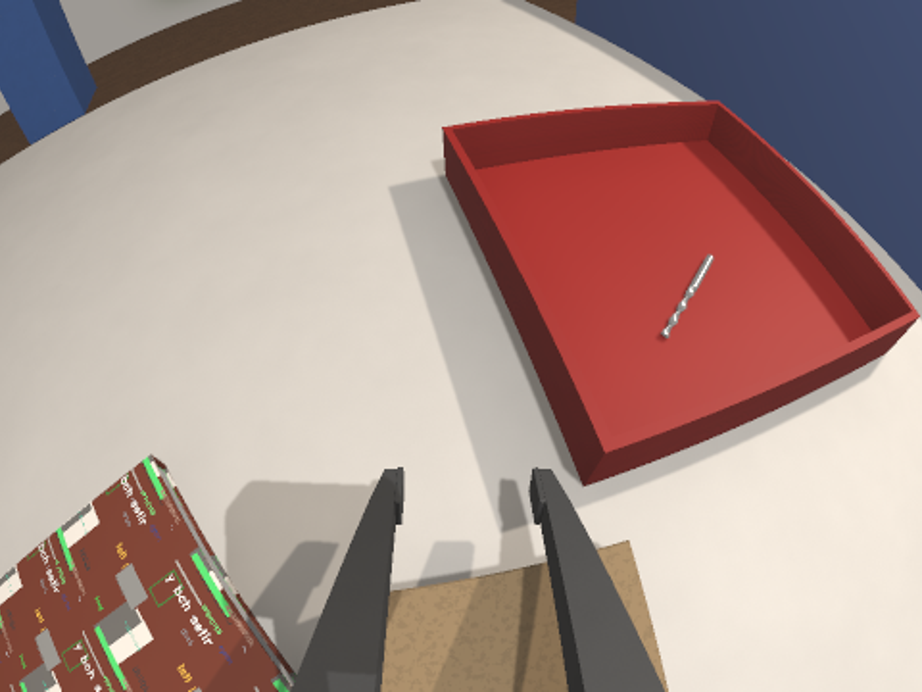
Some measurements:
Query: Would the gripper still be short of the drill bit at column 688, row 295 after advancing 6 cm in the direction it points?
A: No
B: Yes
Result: B
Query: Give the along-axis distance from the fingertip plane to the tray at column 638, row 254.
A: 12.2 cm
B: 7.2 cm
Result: A
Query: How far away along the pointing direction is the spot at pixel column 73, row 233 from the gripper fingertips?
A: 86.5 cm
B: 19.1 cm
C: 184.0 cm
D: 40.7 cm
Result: B
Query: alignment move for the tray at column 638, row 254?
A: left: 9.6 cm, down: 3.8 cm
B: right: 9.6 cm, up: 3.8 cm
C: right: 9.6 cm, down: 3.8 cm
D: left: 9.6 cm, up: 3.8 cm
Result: B
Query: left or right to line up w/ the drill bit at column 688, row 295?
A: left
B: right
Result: B
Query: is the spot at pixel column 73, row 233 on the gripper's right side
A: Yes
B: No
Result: B
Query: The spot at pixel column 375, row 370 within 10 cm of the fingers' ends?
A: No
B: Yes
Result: B
